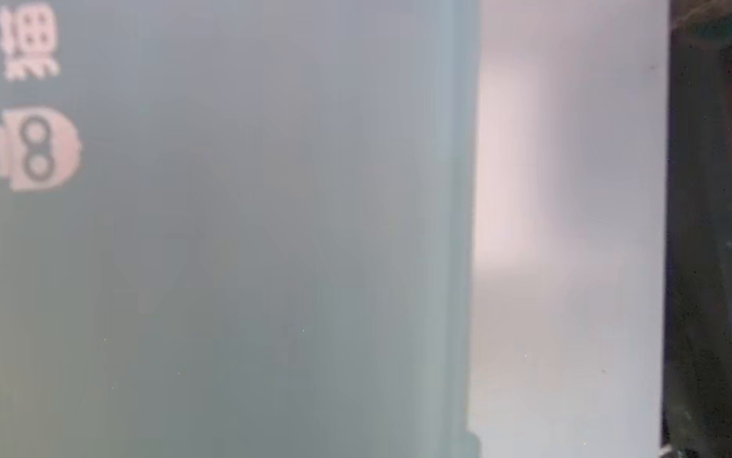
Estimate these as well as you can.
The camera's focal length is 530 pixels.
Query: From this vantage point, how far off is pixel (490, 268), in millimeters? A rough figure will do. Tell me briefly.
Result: 160 mm from the camera.
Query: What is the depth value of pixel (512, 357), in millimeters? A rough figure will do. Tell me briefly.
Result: 161 mm, roughly.
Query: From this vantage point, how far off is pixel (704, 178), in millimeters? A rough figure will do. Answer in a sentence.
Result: It's roughly 169 mm from the lens.
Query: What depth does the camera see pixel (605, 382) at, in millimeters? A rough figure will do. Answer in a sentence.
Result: That's 173 mm.
